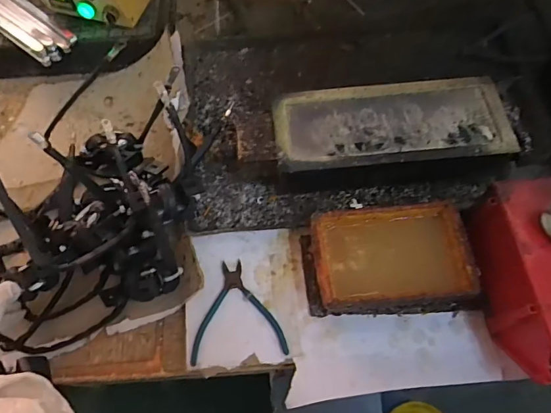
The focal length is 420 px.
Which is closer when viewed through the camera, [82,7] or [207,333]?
[207,333]

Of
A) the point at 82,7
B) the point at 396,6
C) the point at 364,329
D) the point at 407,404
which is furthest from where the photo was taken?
the point at 396,6

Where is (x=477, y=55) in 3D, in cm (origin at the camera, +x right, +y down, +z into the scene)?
(37.1, -27.8, 77.6)

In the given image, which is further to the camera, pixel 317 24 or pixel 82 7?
pixel 317 24

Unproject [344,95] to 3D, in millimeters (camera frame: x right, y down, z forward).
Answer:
(107, -171, 651)

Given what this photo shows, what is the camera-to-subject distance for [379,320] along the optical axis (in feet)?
1.908

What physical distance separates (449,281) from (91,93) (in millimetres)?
693

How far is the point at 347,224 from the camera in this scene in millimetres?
594

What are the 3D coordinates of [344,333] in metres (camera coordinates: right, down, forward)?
(0.093, 0.171, 0.569)

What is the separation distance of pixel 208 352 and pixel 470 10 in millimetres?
769

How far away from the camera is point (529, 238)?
0.500 metres

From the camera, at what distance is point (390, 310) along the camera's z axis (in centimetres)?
59.0

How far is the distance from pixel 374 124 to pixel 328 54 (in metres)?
0.242

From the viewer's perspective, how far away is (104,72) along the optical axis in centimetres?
80.1

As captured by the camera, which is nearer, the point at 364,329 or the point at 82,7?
the point at 364,329

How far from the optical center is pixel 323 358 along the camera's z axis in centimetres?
55.9

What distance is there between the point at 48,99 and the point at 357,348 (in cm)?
71.3

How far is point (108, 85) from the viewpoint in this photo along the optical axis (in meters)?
0.794

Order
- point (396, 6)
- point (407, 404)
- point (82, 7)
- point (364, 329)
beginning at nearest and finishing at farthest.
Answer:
point (364, 329)
point (407, 404)
point (82, 7)
point (396, 6)

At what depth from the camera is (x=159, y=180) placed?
0.642 metres

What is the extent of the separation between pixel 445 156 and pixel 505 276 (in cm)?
18.4

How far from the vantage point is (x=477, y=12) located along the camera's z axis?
79.9 cm

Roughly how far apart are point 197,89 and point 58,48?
0.253m
